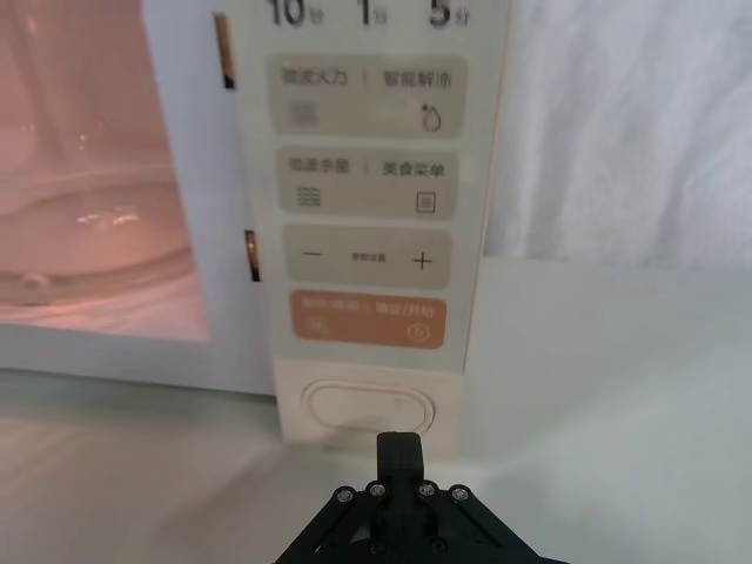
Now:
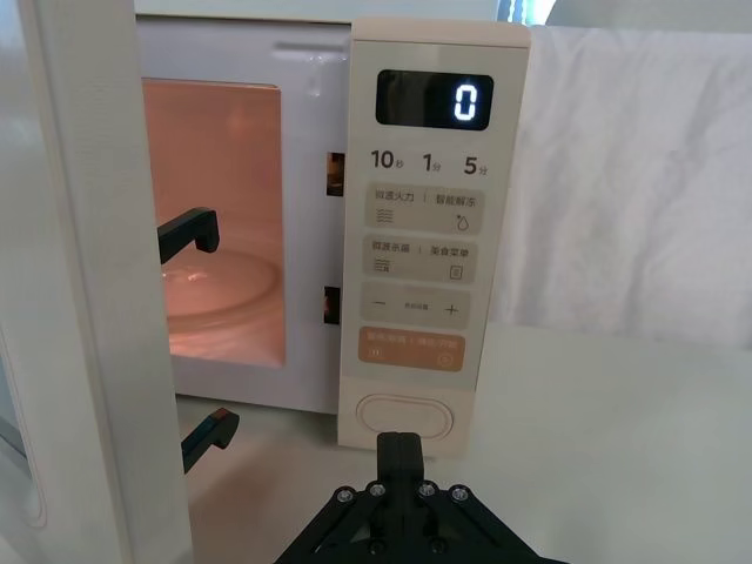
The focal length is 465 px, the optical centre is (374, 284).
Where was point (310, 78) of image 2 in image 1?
out of view
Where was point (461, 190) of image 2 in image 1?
[425, 60]
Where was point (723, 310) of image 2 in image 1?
out of view
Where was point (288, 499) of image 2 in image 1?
[215, 521]
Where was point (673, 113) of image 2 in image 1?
out of view
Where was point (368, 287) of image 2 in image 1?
[293, 231]
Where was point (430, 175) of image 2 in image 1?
[371, 34]
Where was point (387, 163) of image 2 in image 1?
[295, 17]
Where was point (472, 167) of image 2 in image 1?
[443, 12]
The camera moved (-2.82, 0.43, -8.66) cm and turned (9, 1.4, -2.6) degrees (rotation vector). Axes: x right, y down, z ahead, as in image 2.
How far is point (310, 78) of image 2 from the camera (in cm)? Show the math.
Match in image 1: out of view, so can't triangulate
Depth ≈ 21.4 cm
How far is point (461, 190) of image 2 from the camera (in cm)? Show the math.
Match in image 1: (425, 60)
Lens distortion: small
With the camera's turn undone = (425, 60) rotated by (-9, -1.4, 2.6) degrees = (419, 147)
Parallax in y = 147 - 190 = -43 px
Pixels from centre = 147 - 284 = -137 px
Depth = (focal length · move down - pixels from centre · move ahead) / parallax = (465 · 0.43 - (-137) · (-8.66)) / (-43) = (199.95 - 1186.42) / (-43) = -986.47 / (-43) = 22.9 cm
